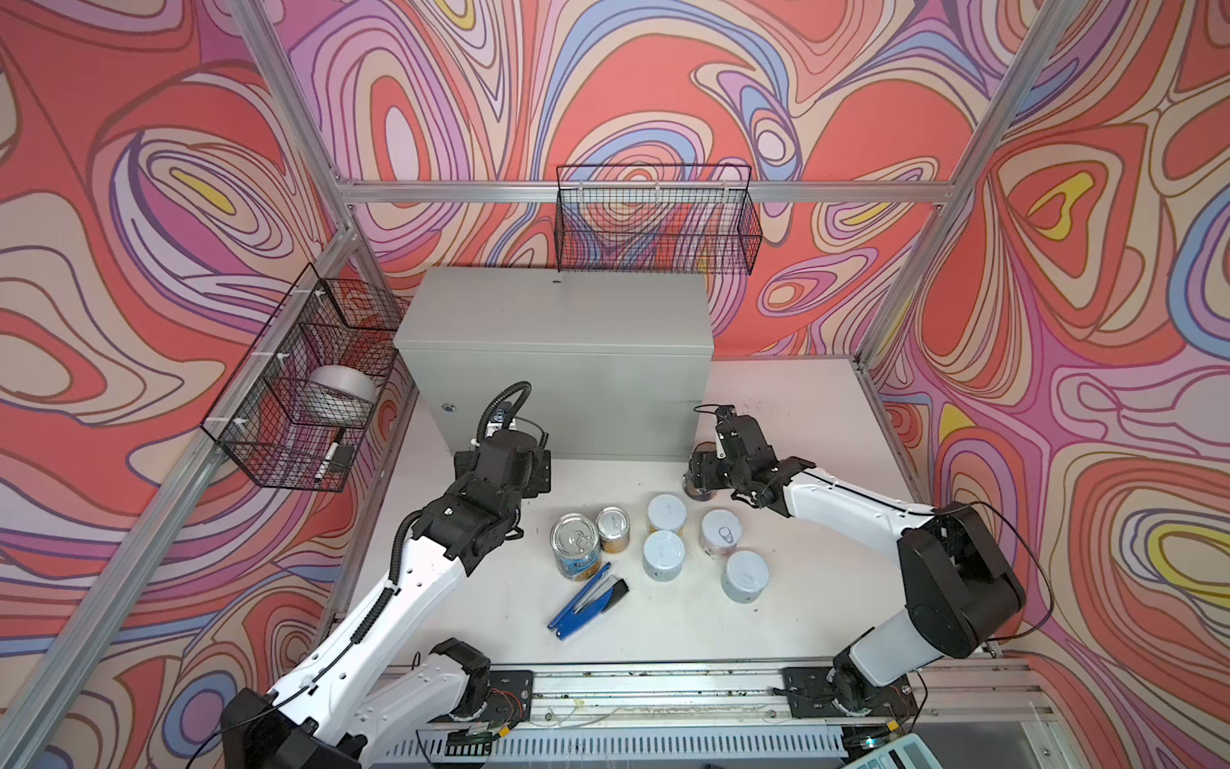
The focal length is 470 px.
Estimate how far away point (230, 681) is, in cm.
65.9
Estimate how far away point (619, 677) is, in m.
0.774
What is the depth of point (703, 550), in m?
0.894
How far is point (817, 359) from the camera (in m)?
1.290
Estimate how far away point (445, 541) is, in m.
0.500
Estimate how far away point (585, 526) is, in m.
0.825
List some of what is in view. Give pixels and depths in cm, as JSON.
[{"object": "white tape roll", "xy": [331, 392], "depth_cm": 70.3}, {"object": "aluminium front rail", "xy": [589, 717], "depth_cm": 73.4}]
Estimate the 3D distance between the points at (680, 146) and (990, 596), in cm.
84.5
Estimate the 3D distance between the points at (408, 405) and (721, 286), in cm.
83.8
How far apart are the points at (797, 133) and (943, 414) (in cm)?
64.4
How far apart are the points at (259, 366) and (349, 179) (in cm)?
43.0
